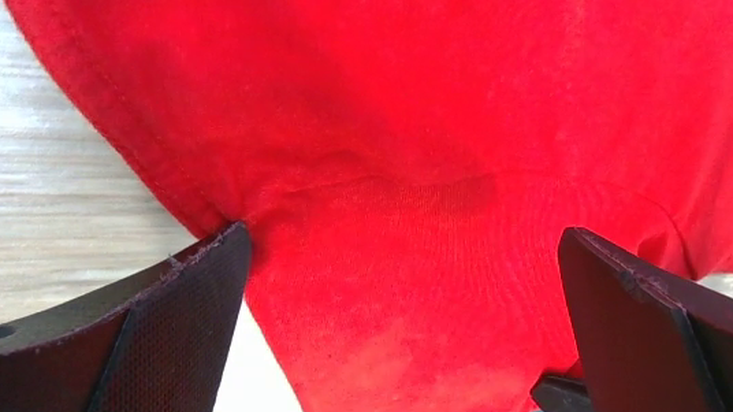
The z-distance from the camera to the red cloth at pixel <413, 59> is 14.6 cm.
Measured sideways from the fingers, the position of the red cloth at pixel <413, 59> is 0.2 cm to the right.
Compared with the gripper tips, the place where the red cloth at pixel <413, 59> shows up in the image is higher.
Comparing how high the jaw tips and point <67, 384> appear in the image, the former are higher.
